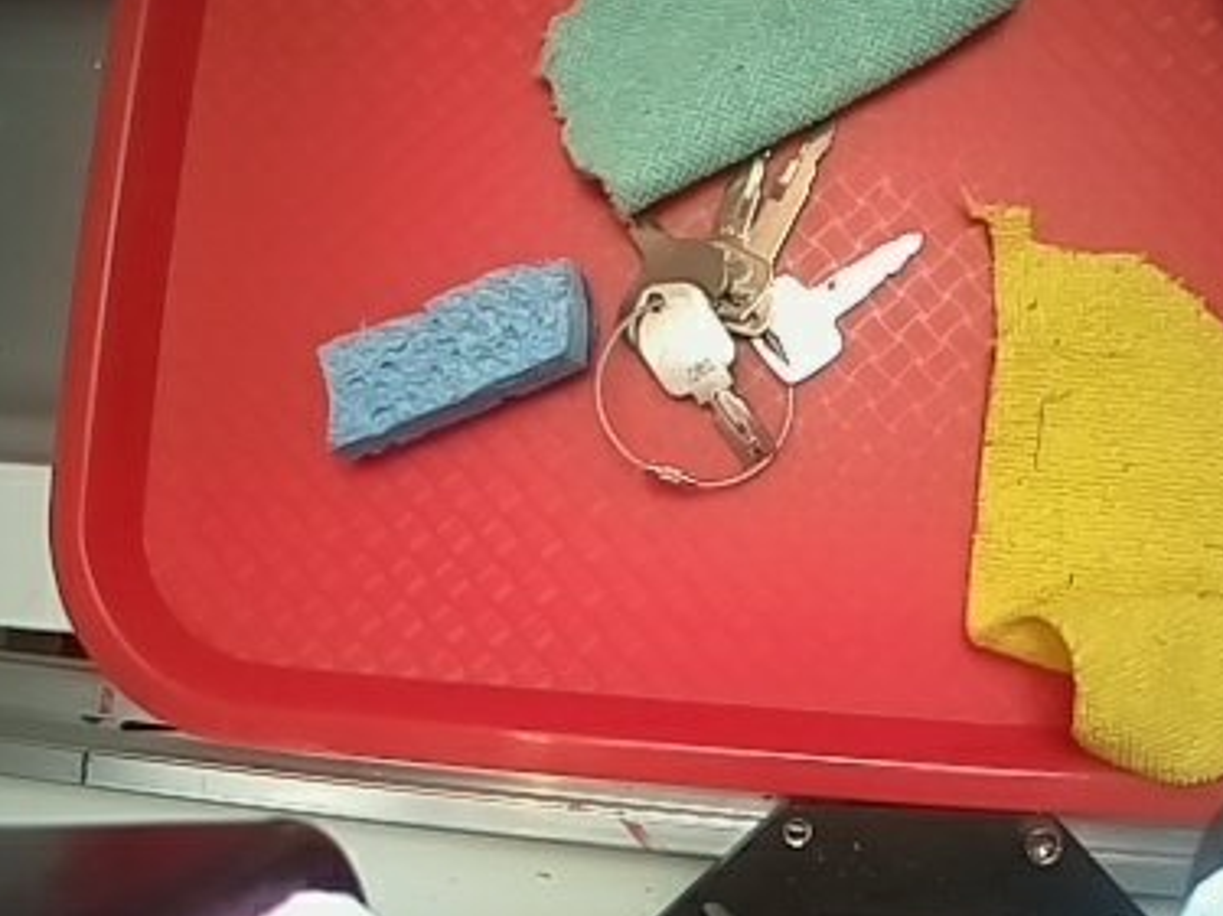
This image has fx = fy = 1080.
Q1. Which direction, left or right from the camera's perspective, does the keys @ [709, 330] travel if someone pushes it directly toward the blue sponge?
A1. left

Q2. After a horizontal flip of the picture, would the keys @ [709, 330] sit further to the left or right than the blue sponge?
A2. left

